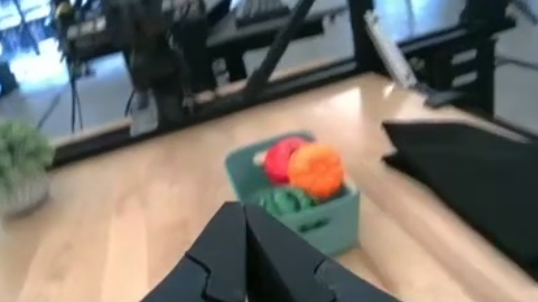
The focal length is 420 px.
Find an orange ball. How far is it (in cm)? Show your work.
Pixel: (315, 163)
Opposite edges: (292, 156), (343, 181)
Size in pixels = √((343 − 292)² + (181 − 156)²) = 57 px
Actual size ≈ 5.2 cm
Depth = focal length × actual size ÷ size in pixels = 420 × 5.2 ÷ 57 = 38.3 cm
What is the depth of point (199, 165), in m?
0.60
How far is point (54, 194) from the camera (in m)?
0.65
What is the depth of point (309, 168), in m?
0.39
